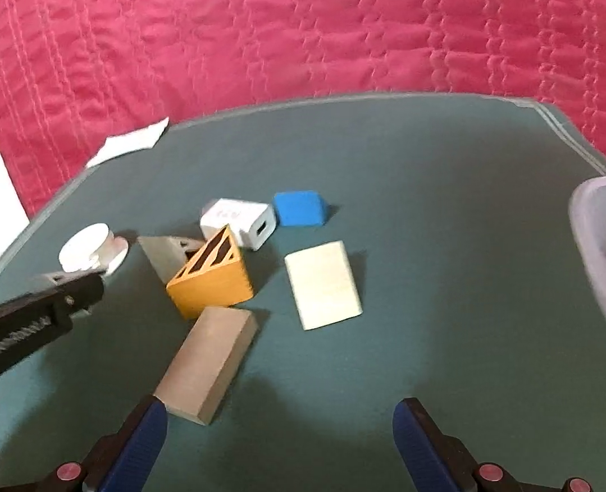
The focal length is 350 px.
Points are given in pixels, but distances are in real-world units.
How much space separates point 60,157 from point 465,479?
34.59 inches

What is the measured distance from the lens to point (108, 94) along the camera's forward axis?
560 mm

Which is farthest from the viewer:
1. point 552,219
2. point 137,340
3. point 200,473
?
point 552,219

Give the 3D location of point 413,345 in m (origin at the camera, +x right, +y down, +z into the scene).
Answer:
(0.052, 0.045, 0.151)

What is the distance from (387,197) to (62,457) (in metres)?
0.272

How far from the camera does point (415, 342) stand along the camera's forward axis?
0.501ft

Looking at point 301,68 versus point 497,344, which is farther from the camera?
point 301,68

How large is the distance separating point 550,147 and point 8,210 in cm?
123.3

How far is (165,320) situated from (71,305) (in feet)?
0.191

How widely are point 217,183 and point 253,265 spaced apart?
141mm

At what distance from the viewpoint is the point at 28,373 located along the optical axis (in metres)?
0.169

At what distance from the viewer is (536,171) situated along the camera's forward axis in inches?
10.63

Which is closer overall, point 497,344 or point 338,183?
point 497,344

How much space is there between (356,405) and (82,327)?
18.5 cm

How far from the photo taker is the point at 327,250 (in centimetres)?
17.6

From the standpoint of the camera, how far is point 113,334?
0.187 metres

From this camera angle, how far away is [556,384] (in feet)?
0.390

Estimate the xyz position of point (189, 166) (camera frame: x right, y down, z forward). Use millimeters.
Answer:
(-129, -96, 382)

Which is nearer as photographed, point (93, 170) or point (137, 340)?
point (137, 340)

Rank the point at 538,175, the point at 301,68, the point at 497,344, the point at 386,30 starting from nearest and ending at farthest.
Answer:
the point at 497,344 → the point at 538,175 → the point at 386,30 → the point at 301,68

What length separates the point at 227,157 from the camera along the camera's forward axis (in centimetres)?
37.8

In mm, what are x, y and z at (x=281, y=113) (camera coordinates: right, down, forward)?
(-29, -196, 480)

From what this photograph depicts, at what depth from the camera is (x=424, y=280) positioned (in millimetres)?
184
